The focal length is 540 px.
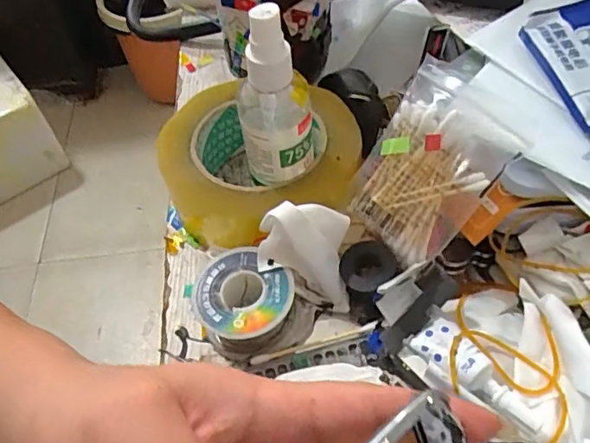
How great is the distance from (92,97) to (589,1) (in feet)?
4.90

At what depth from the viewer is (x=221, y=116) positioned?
0.35 m

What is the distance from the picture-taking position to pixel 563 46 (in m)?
0.31

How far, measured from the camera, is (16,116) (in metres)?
1.32

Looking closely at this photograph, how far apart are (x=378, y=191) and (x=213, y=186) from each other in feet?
0.31

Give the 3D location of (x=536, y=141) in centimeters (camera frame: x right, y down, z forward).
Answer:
(11.9, -3.9, 26.7)

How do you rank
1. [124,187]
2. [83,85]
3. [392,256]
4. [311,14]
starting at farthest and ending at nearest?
1. [83,85]
2. [124,187]
3. [311,14]
4. [392,256]

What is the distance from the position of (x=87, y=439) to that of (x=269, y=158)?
177 millimetres

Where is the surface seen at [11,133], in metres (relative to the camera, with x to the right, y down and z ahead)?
(-0.698, -0.216, 1.333)

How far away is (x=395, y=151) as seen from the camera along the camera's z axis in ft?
0.97

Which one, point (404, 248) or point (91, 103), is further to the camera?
point (91, 103)

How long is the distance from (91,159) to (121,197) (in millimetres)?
162

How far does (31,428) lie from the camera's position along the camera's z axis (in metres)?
0.17

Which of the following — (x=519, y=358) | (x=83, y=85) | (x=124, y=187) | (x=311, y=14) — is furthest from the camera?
(x=83, y=85)

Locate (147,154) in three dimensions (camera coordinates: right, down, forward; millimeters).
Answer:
(-386, -175, 1416)

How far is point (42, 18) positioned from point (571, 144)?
1.58m

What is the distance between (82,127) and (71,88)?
4.98 inches

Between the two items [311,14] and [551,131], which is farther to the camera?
[311,14]

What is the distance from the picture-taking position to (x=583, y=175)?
0.27 m

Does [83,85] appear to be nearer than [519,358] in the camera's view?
No

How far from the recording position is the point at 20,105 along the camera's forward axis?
1.27 meters

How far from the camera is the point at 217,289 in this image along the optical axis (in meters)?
0.29

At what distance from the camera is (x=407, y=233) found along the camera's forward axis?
0.29 meters
